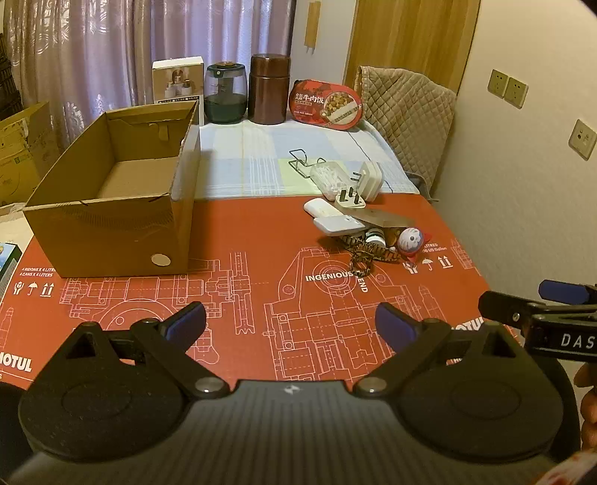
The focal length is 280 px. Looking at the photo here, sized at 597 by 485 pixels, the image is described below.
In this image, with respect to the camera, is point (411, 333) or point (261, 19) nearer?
point (411, 333)

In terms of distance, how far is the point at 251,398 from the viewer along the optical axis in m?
0.055

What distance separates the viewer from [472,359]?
2.40 inches

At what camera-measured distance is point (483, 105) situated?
76.4 cm

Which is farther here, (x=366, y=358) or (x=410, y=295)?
(x=410, y=295)

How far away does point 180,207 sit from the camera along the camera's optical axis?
1.072 feet

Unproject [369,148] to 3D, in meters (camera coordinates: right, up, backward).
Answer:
(0.205, 0.234, -0.689)

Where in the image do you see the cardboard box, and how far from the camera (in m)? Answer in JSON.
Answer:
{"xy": [112, 209], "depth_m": 0.258}

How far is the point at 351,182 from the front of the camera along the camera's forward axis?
1.656ft

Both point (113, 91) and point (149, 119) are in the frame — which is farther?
point (113, 91)

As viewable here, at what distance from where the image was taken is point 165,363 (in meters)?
0.067

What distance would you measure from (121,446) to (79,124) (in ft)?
6.598

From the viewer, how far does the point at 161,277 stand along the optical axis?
0.344 metres

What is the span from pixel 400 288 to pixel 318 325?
5.38 inches

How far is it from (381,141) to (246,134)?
0.373 meters

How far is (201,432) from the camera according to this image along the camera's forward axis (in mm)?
44

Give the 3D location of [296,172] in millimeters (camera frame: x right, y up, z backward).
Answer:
(10, 135, -567)

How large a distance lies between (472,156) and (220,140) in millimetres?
904
